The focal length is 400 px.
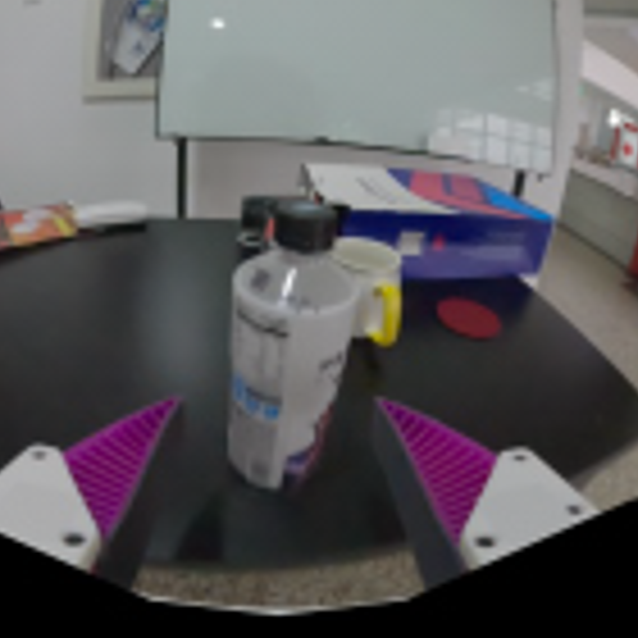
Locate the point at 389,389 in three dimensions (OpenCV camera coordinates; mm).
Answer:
(67, 68, 370)

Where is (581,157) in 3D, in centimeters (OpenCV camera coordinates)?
(330.0, -178.2, 378.9)

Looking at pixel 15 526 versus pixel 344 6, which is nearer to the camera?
pixel 15 526

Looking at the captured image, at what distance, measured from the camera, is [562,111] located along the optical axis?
1426 millimetres

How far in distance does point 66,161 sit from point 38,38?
0.510 metres

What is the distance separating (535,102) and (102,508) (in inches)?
53.79

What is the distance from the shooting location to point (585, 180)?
3.625 metres

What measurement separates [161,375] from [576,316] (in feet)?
8.683

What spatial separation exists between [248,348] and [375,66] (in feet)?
3.078

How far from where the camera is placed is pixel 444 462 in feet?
0.368

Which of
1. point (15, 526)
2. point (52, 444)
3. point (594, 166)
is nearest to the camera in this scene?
point (15, 526)

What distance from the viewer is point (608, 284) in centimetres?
277.6

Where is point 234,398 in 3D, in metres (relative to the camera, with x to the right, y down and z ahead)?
(-0.049, 0.048, 0.231)

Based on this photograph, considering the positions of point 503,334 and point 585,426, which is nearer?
point 585,426

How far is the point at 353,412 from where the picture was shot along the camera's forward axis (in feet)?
1.111

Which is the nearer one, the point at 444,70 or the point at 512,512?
the point at 512,512

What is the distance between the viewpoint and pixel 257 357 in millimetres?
200

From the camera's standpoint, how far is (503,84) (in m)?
0.937

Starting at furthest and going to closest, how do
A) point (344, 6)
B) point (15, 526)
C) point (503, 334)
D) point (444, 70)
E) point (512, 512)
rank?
point (444, 70) → point (344, 6) → point (503, 334) → point (512, 512) → point (15, 526)

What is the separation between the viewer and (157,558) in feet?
0.644

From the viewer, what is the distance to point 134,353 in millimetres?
356

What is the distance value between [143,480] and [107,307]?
36.6 centimetres

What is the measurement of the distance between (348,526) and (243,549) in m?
0.070
